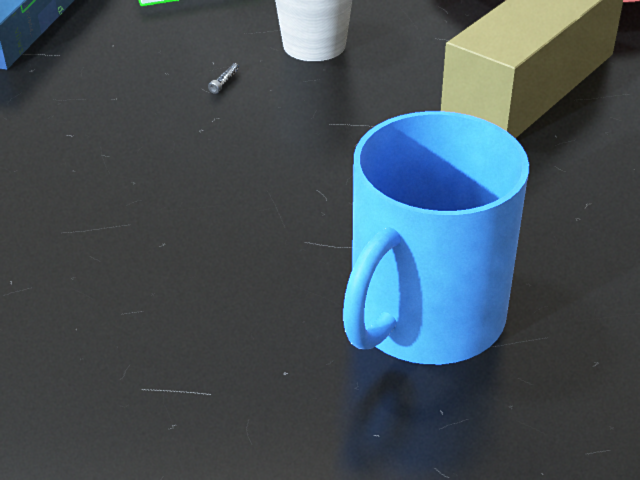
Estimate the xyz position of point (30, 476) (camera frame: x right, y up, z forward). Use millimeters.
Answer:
(-138, -113, 495)

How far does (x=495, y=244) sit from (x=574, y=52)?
0.882ft

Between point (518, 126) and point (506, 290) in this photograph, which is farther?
point (518, 126)

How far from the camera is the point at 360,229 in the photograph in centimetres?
52.1

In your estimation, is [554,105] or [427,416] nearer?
[427,416]

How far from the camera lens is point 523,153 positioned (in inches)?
20.33

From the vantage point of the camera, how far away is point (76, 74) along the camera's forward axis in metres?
0.768

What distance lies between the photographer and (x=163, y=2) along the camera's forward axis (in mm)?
851

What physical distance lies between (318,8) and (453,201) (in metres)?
0.233

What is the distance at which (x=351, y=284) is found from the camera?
1.593 feet

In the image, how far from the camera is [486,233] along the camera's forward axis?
1.621 ft

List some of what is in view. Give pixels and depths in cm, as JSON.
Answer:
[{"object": "mug", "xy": [433, 253], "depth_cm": 49.7}]

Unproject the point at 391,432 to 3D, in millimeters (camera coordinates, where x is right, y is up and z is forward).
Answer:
(35, -95, 513)

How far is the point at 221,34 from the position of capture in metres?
0.811

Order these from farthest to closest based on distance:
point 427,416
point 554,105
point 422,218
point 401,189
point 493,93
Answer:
1. point 554,105
2. point 493,93
3. point 401,189
4. point 427,416
5. point 422,218

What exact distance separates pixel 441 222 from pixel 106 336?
0.200 metres

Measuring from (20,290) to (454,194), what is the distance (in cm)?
25.1

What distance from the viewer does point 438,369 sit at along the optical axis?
0.544 m
